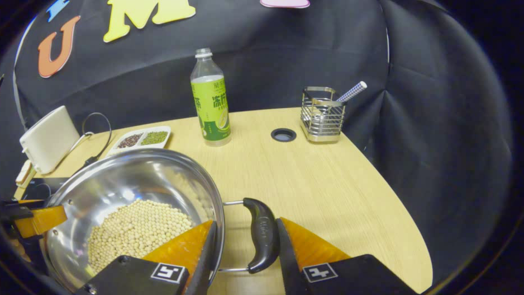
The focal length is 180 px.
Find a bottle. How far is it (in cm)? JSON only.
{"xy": [206, 76], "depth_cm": 28.5}
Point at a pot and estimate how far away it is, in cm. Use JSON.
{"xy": [151, 173], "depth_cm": 22.3}
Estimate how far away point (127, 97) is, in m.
0.525
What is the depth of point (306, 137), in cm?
35.7
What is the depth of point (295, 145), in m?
0.346
